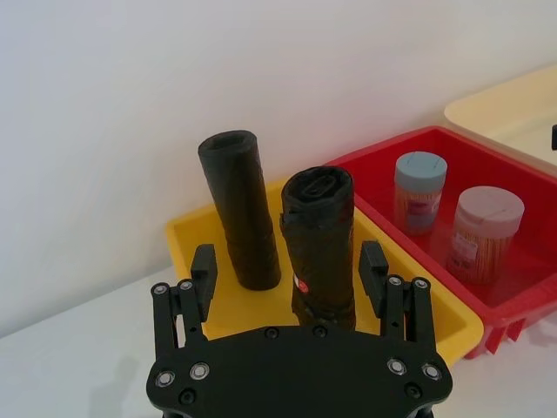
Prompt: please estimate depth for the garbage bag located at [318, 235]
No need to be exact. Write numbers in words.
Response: eight inches

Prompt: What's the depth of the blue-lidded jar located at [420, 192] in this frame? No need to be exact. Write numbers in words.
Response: fourteen inches

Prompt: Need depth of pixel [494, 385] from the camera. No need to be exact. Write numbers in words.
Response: ten inches

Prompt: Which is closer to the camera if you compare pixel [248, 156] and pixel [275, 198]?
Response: pixel [248, 156]

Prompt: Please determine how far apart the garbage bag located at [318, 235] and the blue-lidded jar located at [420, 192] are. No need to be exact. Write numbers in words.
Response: seven inches

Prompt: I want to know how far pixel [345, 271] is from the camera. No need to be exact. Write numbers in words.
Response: nine inches

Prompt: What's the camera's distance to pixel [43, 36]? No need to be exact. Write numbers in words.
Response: ten inches

